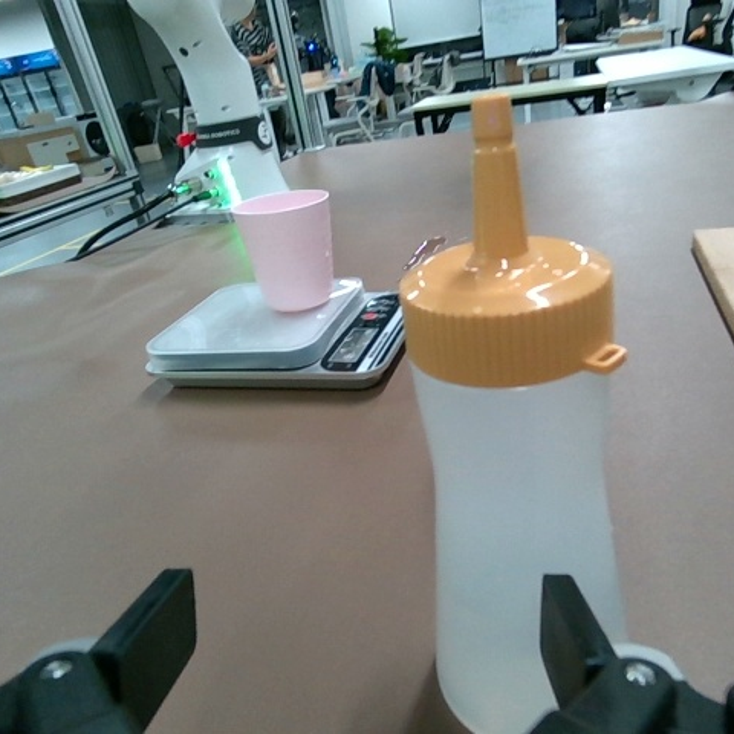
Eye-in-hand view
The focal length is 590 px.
Query: Which way should I push the bottle at pixel (508, 309) to get it closer to the pink cup: left or right, from the camera's view?
Result: left
Query: If the gripper shifted slightly right, as seen from its camera, would its distance to the pink cup become larger or smaller?
Result: larger
Query: If a torch held at the camera lights two identical objects, which ends up lit more weakly, the pink cup or the bottle at pixel (508, 309)?
Result: the pink cup
Query: By the rule that equal-sized things look smaller with distance, which of two equal-sized objects at these positions would seem largest, the pink cup or the bottle at pixel (508, 309)?
Result: the bottle
